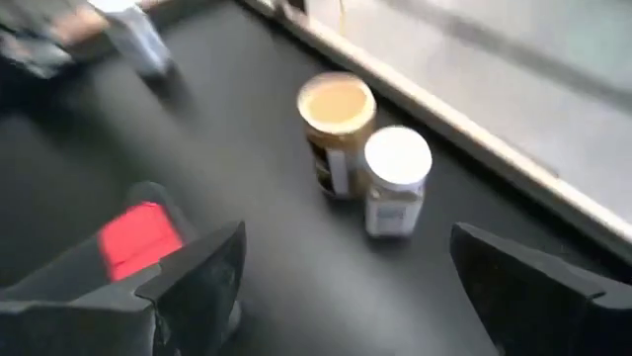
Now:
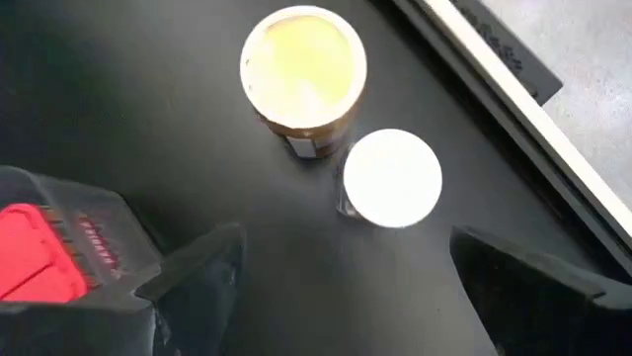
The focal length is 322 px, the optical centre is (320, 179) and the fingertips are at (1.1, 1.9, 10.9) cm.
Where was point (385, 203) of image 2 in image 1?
[394, 166]
